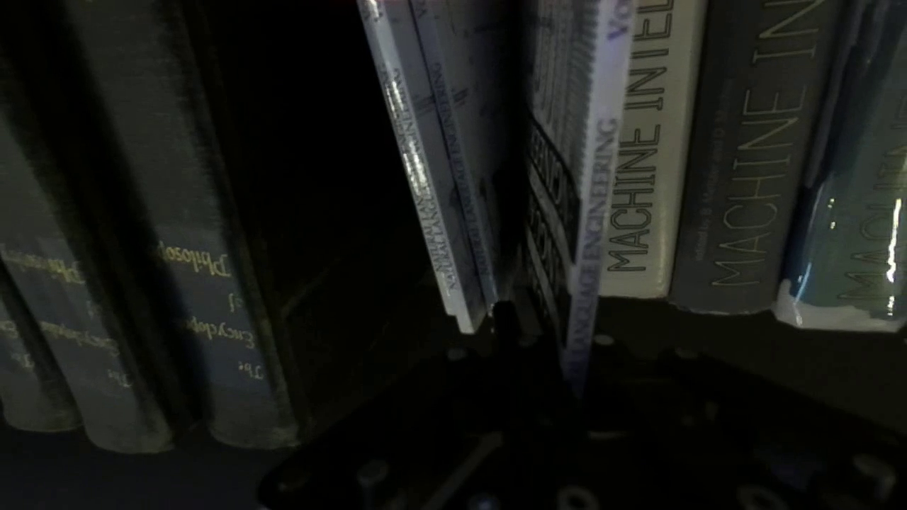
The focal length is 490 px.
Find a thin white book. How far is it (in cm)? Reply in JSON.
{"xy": [647, 193], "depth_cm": 18.0}
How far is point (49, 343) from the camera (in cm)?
17.7
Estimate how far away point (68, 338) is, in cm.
16.9
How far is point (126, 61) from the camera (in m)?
0.12
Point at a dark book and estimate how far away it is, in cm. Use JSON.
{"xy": [769, 37], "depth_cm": 14.9}
